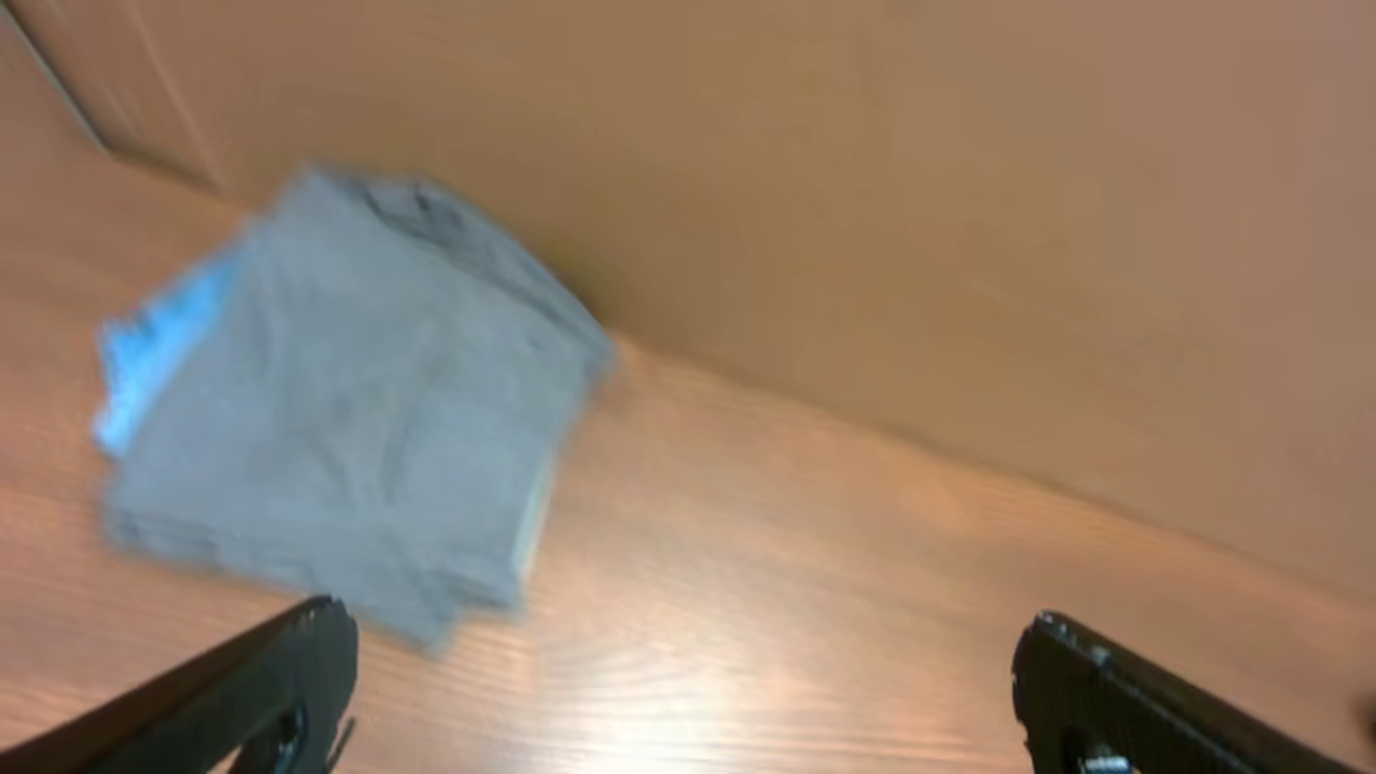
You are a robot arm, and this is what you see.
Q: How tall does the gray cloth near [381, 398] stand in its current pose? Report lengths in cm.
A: It's 10.5 cm tall.
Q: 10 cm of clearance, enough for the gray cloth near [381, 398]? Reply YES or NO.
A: NO
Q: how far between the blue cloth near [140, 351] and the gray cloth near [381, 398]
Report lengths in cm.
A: Roughly 18.3 cm in a straight line.
